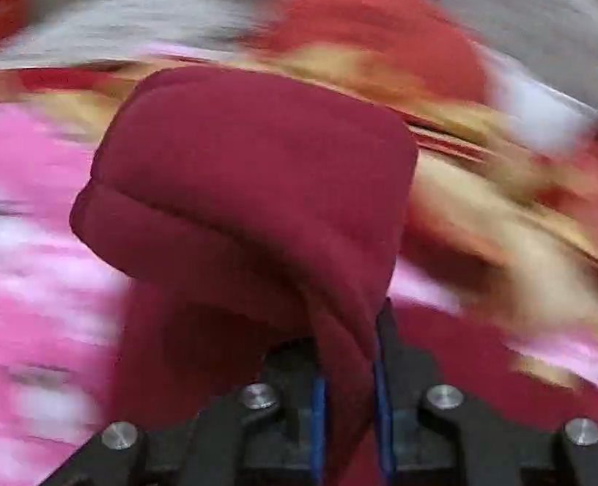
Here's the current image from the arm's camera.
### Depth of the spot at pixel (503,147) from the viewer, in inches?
Approximately 18.9 in.

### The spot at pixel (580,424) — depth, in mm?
Depth: 63 mm.

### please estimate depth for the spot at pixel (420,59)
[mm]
Depth: 592 mm.

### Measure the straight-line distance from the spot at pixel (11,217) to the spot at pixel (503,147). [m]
I get 0.499 m.

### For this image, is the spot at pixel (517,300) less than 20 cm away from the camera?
no

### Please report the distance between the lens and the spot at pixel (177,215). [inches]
3.4 in, roughly.

